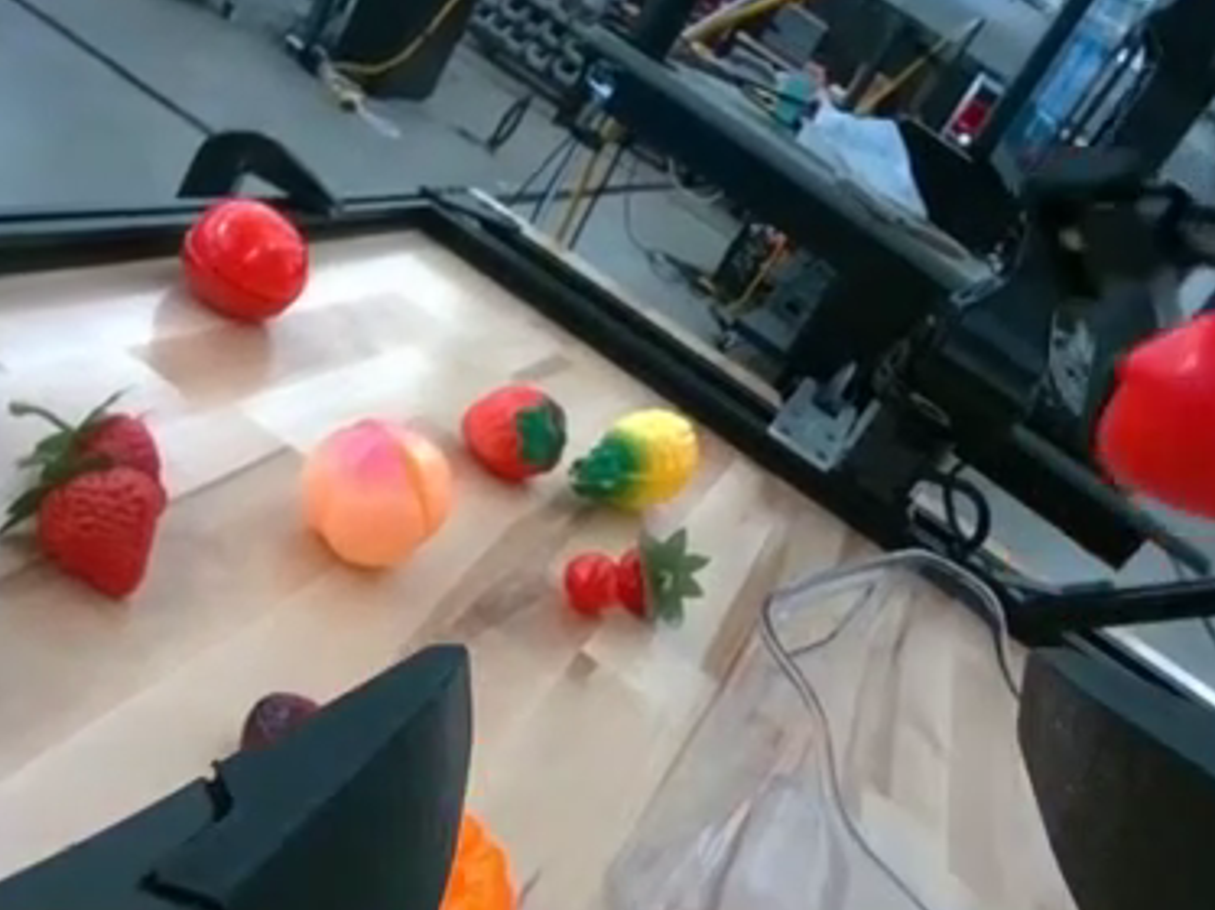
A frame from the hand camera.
If the orange toy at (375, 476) were slid straight toward the red fruit at (102, 511), would it move right or left across the image?
Answer: left
Looking from the camera, where would a wedge on the red fruit at (102, 511) stop it from drifting sideways into the orange toy, right or left?
Answer: right
If a photographer sorted just the red fruit at (102, 511) and the red toy strawberry at (511, 427) into near and far layers, would the red toy strawberry at (511, 427) go in the background or the foreground?
Answer: the background
For the red fruit at (102, 511) and the red toy strawberry at (511, 427) to be equally far from the camera by moving only the red fruit at (102, 511), should the red fruit at (102, 511) go away from the camera or toward the camera?
Answer: away from the camera
